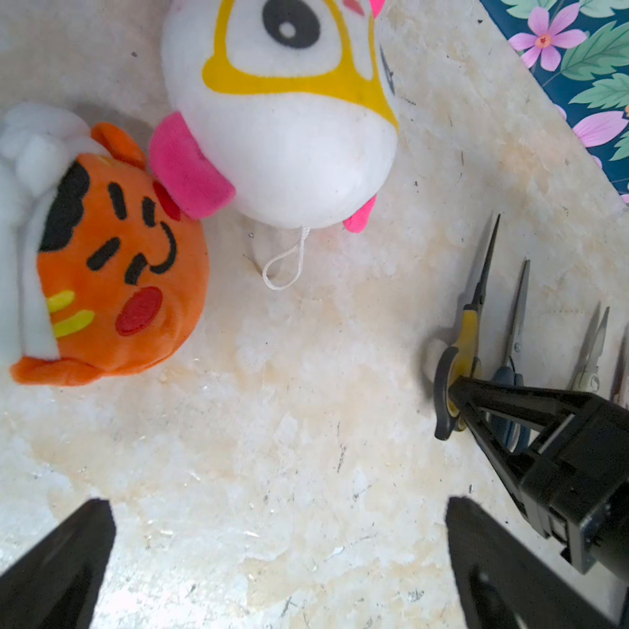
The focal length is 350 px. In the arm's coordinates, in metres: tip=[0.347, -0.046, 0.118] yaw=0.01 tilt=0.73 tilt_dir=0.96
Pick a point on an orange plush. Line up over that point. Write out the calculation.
Orange plush: pixel (115, 272)
Going straight down, the gripper lands at: (196, 437)
Gap right in the picture: about -0.043 m
Gap up in the picture: about 0.068 m
Picture right, in the arm's axes = (cos(yaw), sin(yaw)) = (cos(0.01), sin(0.01)) = (1.000, 0.010)
Picture up, in the arm's axes = (-sin(yaw), cos(yaw)) = (-0.010, 1.000)
Move = gap right * picture right + gap up * picture up = -0.043 * (1.000, 0.010) + 0.068 * (-0.010, 1.000) = (-0.044, 0.068) m
Goal = tip + move = (0.347, -0.046) + (-0.044, 0.068) = (0.303, 0.022) m
Distance to move = sqrt((-0.044)^2 + 0.068^2) = 0.081 m
Lined up before moving (within 0.02 m)? 0.081 >= 0.02, so no
